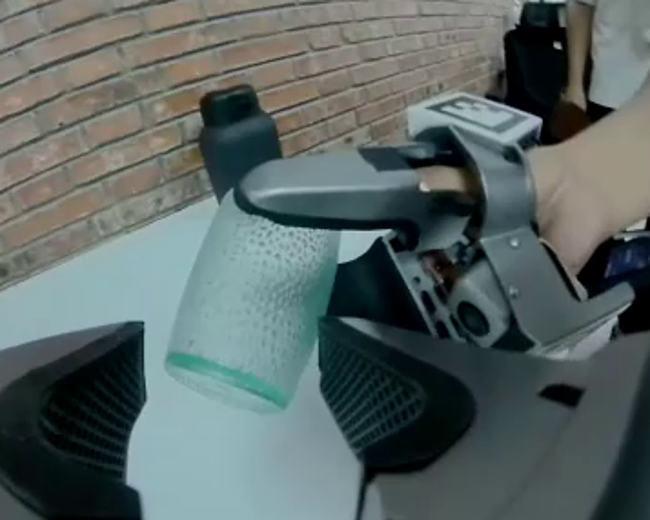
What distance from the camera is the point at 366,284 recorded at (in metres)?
0.194

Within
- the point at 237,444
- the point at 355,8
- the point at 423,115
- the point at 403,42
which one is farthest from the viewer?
the point at 403,42

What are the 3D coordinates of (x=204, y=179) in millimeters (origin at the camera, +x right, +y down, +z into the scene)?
(-249, -168, 521)

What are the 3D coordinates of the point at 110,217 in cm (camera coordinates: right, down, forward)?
(-41.3, -6.8, 42.3)

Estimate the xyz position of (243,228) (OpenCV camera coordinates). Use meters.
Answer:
(-0.035, -0.013, 0.114)

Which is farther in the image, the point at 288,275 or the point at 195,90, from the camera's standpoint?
the point at 195,90

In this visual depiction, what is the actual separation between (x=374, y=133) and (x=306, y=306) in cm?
80.1

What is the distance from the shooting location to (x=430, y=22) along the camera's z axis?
2.562 ft

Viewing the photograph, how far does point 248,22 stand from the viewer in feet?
1.372

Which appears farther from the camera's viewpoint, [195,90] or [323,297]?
[195,90]

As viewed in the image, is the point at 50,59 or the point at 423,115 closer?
the point at 423,115

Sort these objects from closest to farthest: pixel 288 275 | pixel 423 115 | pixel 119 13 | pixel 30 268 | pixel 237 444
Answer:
pixel 288 275 < pixel 423 115 < pixel 237 444 < pixel 119 13 < pixel 30 268

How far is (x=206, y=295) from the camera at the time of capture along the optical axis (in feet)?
0.351

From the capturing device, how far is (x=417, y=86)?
0.849 meters

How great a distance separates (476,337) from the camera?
0.125 m

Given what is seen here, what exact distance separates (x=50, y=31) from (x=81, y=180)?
0.287 metres

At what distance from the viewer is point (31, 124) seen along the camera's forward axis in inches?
9.82

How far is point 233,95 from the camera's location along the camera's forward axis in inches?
12.98

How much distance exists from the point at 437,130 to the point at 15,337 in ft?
1.845

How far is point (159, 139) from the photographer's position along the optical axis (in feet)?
1.377

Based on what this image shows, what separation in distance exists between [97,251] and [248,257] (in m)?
0.511

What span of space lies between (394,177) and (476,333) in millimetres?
77
